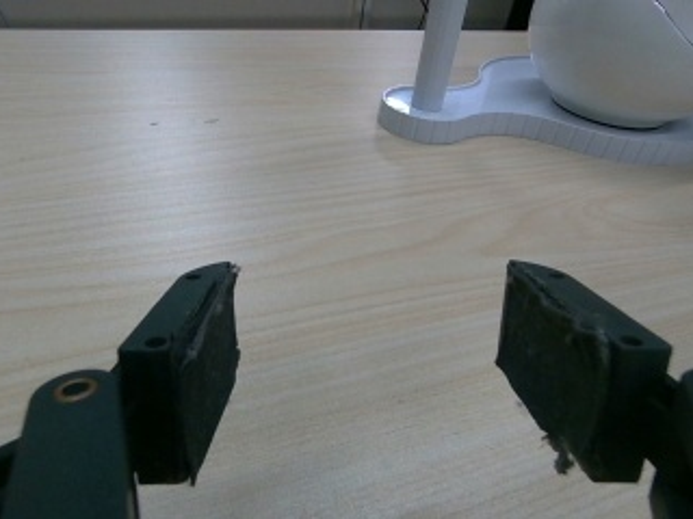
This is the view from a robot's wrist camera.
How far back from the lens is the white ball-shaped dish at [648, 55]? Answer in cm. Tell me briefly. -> Maybe 25.6 centimeters.
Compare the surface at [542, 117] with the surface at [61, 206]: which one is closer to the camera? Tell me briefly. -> The surface at [61, 206] is closer to the camera.
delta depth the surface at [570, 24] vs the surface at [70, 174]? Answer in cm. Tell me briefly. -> It's 5.0 centimeters deeper.
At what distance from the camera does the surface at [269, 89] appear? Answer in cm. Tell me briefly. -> It's 32.8 centimeters away.
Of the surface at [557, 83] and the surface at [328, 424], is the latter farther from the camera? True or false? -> false
